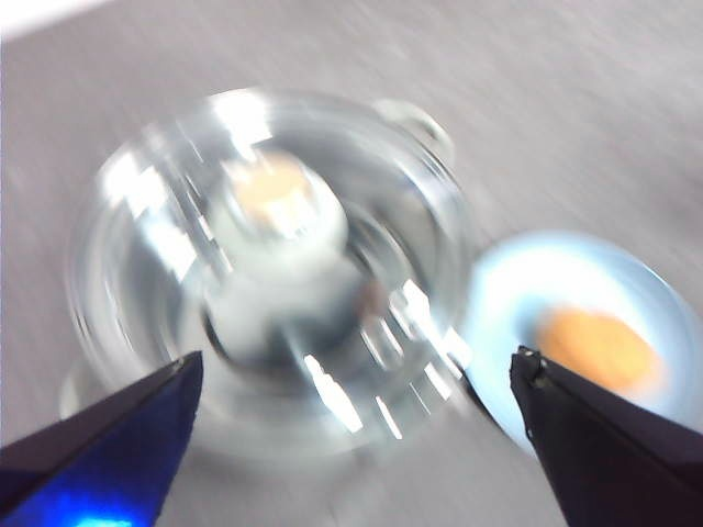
Prompt: Would the orange-brown potato be in the half of this photo touching the neighbouring image if the neighbour went on the right?
Response: Yes.

Prompt: From the camera's view, is it false that the orange-brown potato is to the right of the gripper?
Response: No.

Prompt: If someone looks at a mirrored copy of this photo, which side, right or left, should they search for the light-blue plate @ 500,298?
Response: Left.

Prompt: In a horizontally flipped, selfie-style version of this photo, is the light-blue plate @ 500,298 on the right or left?
Response: Left.

